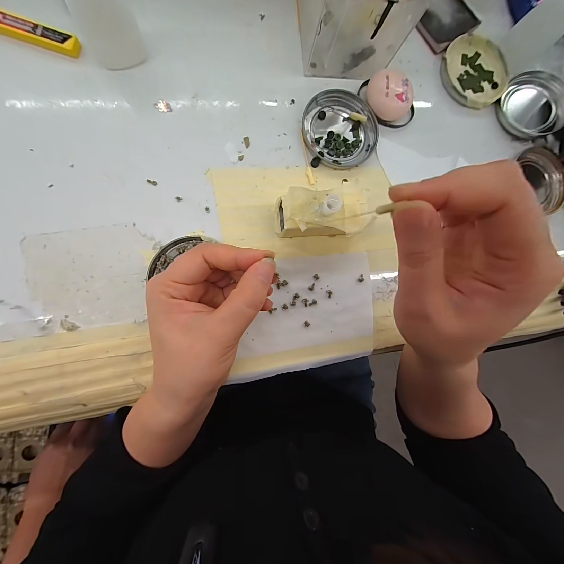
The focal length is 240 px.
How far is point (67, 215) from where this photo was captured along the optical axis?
21.6 centimetres

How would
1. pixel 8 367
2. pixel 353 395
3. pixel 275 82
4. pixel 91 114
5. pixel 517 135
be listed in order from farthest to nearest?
pixel 353 395 > pixel 517 135 > pixel 275 82 > pixel 91 114 > pixel 8 367

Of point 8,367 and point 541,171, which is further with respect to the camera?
point 541,171

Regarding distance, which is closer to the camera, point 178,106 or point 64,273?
point 64,273

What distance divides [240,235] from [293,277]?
0.212 feet

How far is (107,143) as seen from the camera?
0.714 feet

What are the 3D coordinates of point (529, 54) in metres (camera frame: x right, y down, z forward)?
(0.277, -0.255, 0.274)

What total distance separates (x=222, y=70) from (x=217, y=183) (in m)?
0.115

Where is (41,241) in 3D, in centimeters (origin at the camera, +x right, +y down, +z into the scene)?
(-20.6, -3.4, 21.0)

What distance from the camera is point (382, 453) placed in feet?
0.825

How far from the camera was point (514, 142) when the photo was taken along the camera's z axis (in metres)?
0.295

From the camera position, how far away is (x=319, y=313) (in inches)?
9.54

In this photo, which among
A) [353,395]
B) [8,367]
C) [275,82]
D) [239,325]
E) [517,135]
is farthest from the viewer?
[353,395]

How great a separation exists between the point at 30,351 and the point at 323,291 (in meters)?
0.256

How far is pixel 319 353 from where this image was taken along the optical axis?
24.1 centimetres

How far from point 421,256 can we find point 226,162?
0.200 m

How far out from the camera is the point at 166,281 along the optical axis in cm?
15.3

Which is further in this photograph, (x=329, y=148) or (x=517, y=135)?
(x=517, y=135)

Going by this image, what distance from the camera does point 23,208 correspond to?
21.0cm

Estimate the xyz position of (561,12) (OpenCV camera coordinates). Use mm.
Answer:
(282, -271, 247)

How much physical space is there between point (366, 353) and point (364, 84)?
280mm

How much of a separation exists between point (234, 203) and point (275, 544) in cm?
25.3

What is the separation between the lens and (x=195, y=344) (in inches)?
5.77
